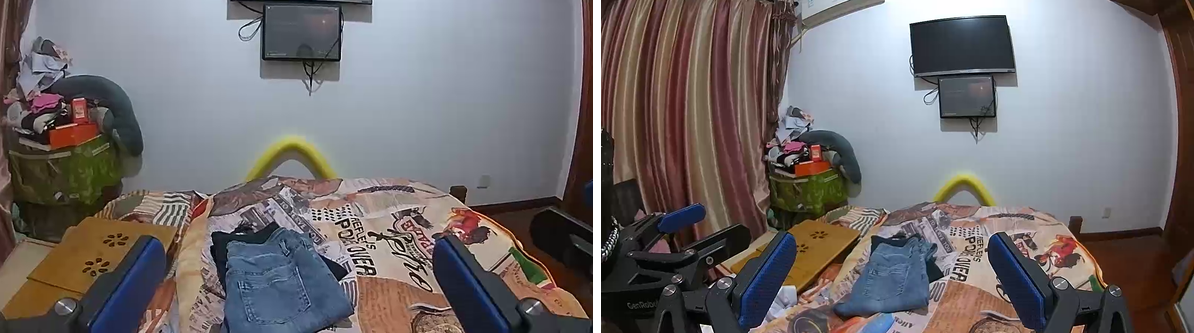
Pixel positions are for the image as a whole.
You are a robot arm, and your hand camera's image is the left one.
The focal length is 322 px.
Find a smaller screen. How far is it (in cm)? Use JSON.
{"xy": [301, 32], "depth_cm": 153.3}
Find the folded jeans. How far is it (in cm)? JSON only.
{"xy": [285, 294], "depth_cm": 52.0}
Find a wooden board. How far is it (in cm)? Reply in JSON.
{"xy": [104, 255], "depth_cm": 69.3}
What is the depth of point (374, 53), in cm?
164.4
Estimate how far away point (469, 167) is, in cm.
185.4
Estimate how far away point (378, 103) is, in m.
1.716
